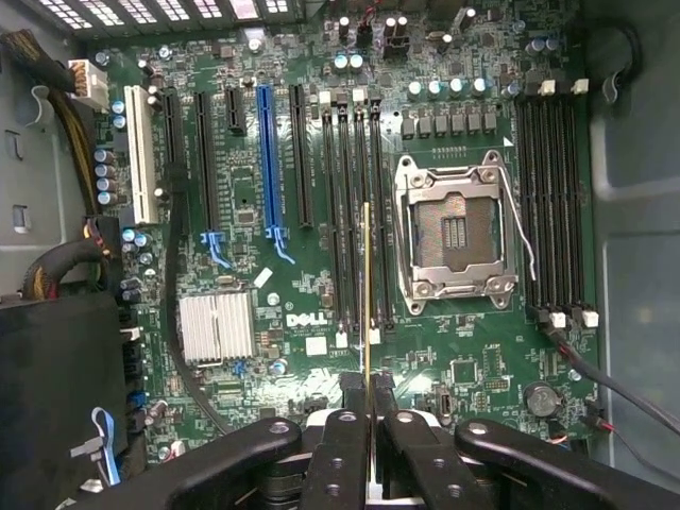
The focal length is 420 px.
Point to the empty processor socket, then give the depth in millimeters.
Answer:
(456,227), 271 millimeters

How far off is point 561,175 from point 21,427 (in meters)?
0.319

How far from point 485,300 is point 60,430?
249 millimetres

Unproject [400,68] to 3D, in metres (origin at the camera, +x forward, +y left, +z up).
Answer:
(0.271, -0.040, 0.125)

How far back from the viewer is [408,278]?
273 mm

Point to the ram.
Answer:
(368, 288)

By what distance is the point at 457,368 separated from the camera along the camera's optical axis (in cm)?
27.8

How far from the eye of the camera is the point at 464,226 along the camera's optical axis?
271 millimetres

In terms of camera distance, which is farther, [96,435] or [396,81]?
[396,81]

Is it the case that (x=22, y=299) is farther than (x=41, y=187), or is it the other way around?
(x=41, y=187)

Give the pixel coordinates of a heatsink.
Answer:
(215, 326)

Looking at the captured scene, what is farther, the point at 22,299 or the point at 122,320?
the point at 122,320

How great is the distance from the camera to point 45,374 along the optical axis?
191 millimetres

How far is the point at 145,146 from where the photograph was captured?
0.263m

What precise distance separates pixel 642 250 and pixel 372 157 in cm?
16.5

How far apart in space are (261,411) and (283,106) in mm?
203

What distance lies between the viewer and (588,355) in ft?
0.910

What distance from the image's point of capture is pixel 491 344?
10.90 inches

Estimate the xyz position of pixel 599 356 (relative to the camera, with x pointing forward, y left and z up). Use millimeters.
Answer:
(275, -173, -64)

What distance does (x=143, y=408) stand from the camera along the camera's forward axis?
281 millimetres
